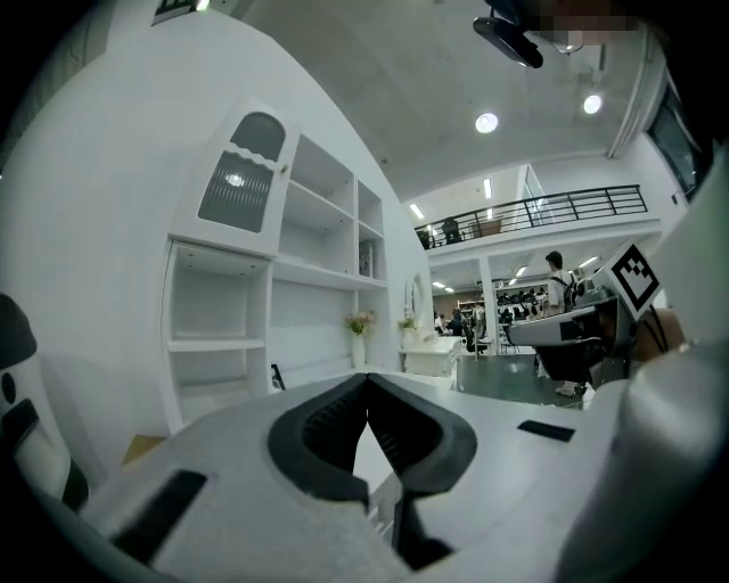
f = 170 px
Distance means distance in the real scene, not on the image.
The Euclidean distance from point (x=426, y=227) to point (x=388, y=342) measures 4.87 meters.
The distance from the camera to point (x=426, y=227) is 4.93 meters.
The camera sees point (x=512, y=224) at a depth of 3.43 meters.
The camera sees point (x=245, y=154) at a depth of 0.39 meters.
The distance from the camera to point (x=473, y=384) is 2.20 meters.
The camera is separated from point (x=388, y=342) by 1.01 meters.
From the lens, point (x=496, y=183) is about 4.57 meters away.
